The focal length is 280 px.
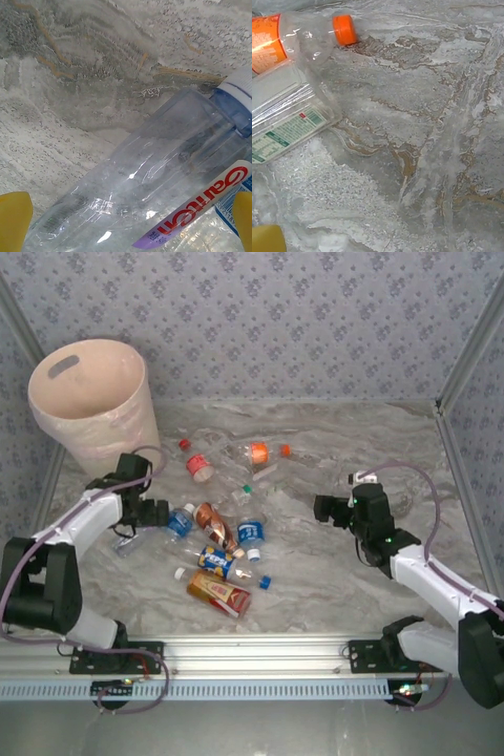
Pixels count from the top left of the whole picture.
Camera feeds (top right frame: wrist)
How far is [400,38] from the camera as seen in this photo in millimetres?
304

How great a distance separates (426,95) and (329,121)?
0.304 ft

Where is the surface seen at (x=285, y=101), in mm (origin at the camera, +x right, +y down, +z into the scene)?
(-73, -19, 233)

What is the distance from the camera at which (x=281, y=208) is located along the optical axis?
252mm

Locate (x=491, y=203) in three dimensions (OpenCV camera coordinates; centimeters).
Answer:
(8.2, 5.6, 19.2)

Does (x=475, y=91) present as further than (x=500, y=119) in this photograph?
Yes

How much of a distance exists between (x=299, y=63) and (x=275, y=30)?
0.066 metres

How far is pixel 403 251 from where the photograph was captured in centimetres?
19.8

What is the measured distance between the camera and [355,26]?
0.339 meters

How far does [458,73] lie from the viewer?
0.256 meters

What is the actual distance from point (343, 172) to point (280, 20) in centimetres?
17.1

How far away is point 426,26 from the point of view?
0.301m

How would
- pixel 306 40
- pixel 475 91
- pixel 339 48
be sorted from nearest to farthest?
pixel 475 91, pixel 306 40, pixel 339 48

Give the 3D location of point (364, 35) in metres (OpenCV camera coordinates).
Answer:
(-0.014, -0.104, 0.325)

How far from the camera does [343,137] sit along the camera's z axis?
0.266 m

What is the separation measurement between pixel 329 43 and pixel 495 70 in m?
0.176

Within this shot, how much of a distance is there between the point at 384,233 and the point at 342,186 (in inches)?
2.19

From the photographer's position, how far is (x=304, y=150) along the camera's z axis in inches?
10.79

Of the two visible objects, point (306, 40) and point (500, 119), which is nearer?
point (500, 119)

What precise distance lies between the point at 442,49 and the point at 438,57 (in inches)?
0.43

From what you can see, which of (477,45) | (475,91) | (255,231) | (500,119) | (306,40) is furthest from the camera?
(306,40)

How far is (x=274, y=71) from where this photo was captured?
0.831 feet
